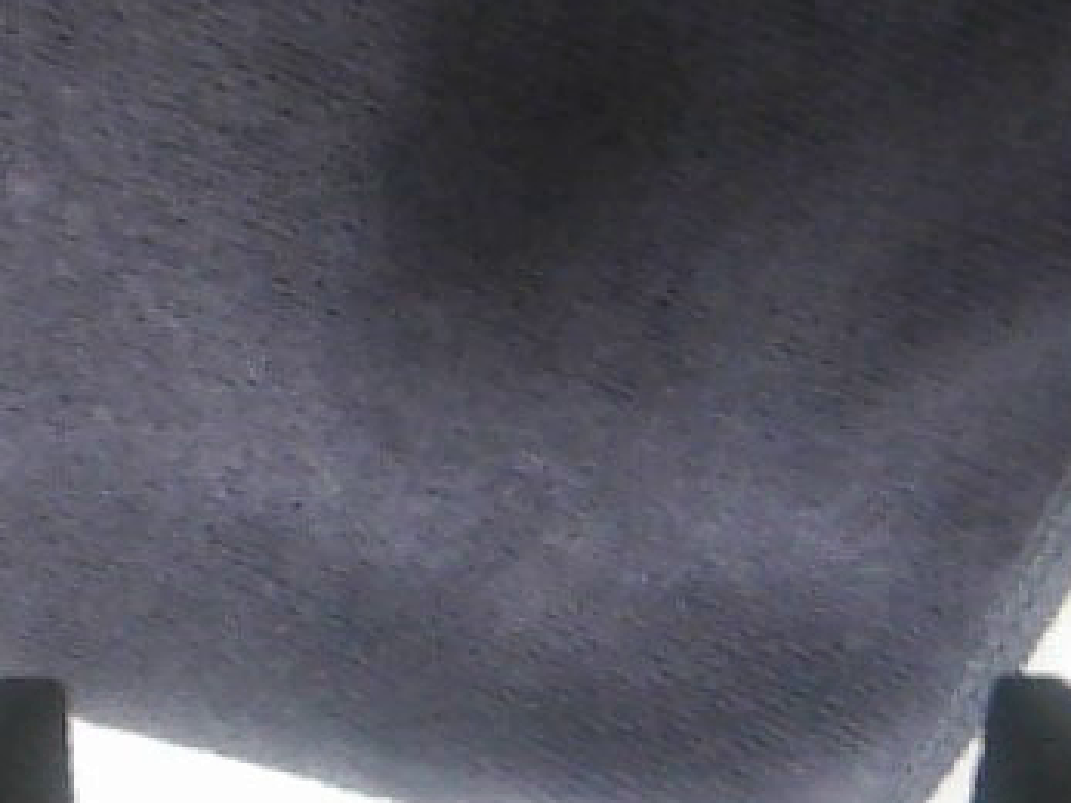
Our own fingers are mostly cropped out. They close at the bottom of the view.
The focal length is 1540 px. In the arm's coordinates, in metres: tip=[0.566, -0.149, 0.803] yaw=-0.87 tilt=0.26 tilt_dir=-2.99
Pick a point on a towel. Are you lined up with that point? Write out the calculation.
Towel: pixel (461, 257)
Spot straight below the gripper: (582, 395)
Error right in the picture ~ -0.013 m
Error up in the picture ~ 0.015 m
Picture right, in the arm's axes = (cos(yaw), sin(yaw)) = (cos(-0.87), sin(-0.87)) = (0.645, -0.764)
Picture up, in the arm's axes = (-sin(yaw), cos(yaw)) = (0.764, 0.645)
Move = error right * picture right + error up * picture up = -0.013 * (0.645, -0.764) + 0.015 * (0.764, 0.645) = (0.003, 0.020) m
New position = tip + move = (0.566, -0.149) + (0.003, 0.020) = (0.569, -0.129) m
Distance to move = sqrt(0.003**2 + 0.020**2) = 0.02022 m
Lined up (within 0.02 m)? 0.02022 >= 0.02, so no
